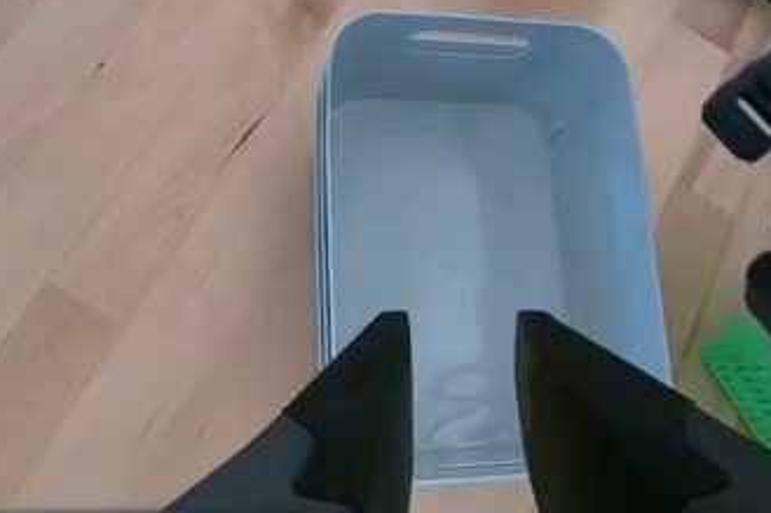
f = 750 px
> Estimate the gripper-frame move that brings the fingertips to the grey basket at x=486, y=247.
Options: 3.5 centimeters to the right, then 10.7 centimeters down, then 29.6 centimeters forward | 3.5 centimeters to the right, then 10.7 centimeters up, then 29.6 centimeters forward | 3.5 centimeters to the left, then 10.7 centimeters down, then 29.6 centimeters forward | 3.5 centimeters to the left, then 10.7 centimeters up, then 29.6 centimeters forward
3.5 centimeters to the right, then 10.7 centimeters down, then 29.6 centimeters forward
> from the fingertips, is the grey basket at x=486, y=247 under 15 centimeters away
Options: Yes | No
No
